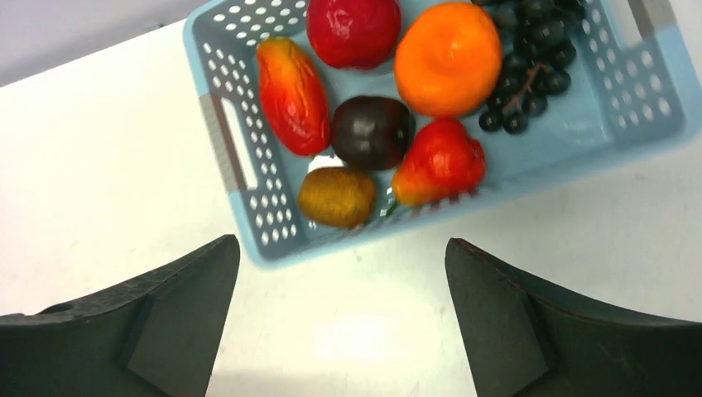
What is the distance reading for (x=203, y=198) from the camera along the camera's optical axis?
0.379 meters

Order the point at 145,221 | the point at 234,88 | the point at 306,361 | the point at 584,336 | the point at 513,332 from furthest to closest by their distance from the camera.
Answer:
1. the point at 145,221
2. the point at 306,361
3. the point at 234,88
4. the point at 513,332
5. the point at 584,336

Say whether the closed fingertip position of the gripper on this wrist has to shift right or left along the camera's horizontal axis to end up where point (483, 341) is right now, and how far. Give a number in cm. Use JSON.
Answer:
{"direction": "right", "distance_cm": 4.4}

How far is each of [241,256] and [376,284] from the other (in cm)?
14.2

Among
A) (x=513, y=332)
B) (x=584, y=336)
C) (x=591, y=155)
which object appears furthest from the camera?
(x=591, y=155)

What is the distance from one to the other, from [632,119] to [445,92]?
124 mm

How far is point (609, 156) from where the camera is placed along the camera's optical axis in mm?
218

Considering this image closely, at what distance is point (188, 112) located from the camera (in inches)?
14.99

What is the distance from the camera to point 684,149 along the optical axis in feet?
0.865

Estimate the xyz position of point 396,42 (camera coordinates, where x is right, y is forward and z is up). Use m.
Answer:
(0.042, 0.307, 0.133)

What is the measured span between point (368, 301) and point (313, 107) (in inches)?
7.10

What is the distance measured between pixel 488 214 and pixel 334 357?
0.197 m

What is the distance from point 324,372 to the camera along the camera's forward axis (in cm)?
34.8

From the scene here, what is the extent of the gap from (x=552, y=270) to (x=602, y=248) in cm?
4.0

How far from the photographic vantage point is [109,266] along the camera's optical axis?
0.418 m

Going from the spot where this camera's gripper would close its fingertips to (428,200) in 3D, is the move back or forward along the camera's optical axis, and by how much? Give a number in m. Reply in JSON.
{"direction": "forward", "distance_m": 0.133}

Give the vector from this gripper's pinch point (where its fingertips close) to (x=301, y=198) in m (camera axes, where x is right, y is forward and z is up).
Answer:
(-0.036, 0.155, 0.017)

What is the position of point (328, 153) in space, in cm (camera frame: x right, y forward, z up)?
(-1.8, 31.9, 3.9)

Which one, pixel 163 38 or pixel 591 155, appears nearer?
pixel 591 155

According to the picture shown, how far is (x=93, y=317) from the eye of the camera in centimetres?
6.4

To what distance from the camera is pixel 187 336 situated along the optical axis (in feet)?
0.327

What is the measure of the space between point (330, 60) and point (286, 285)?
0.702ft

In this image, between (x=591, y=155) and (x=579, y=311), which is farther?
(x=591, y=155)

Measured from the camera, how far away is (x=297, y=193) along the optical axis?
34.0cm

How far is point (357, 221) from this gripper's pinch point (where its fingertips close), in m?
0.152

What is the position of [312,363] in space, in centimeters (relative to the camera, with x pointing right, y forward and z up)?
(-3.5, 35.1, -16.3)

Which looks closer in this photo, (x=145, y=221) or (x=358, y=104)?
(x=358, y=104)
